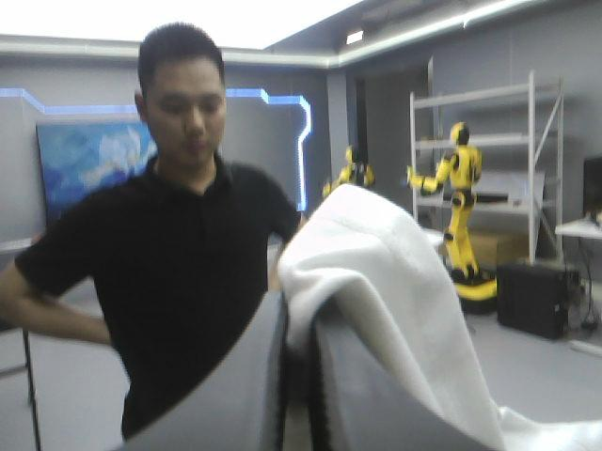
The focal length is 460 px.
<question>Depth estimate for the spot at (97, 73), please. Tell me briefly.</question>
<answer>Measured from the camera, the spot at (97, 73) is 156.7 inches away.</answer>
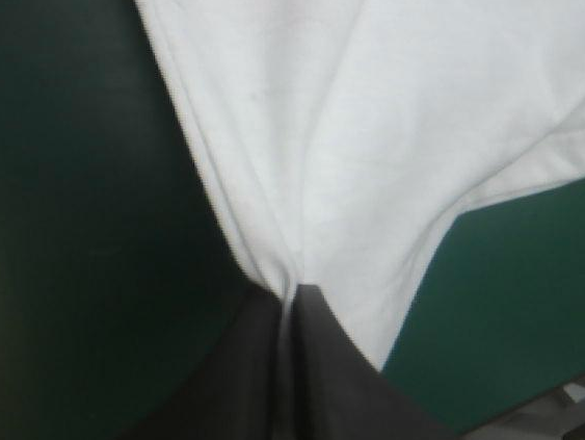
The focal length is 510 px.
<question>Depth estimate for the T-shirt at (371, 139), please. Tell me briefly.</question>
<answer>Measured from the camera, the T-shirt at (371, 139) is 7.2 inches away.</answer>
